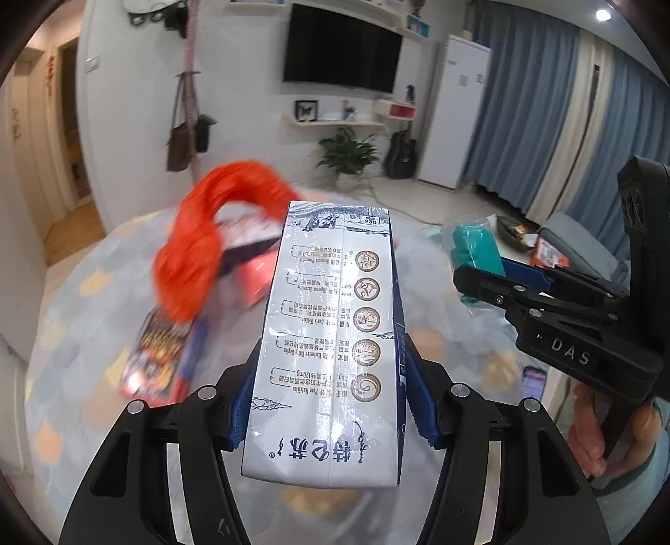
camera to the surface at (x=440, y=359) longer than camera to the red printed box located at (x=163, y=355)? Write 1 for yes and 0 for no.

1

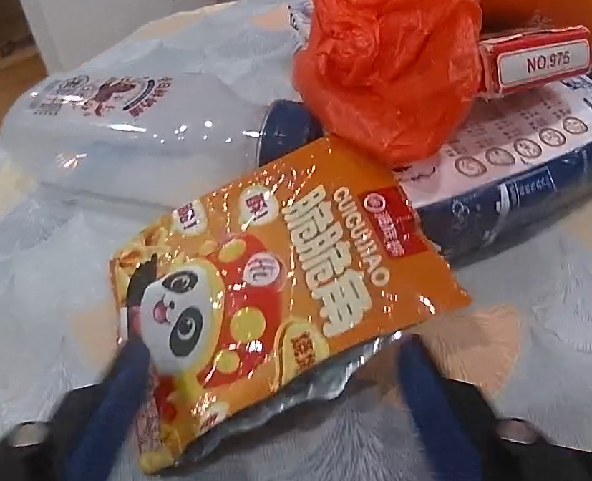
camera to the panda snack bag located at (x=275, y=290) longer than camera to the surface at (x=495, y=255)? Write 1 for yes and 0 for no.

0

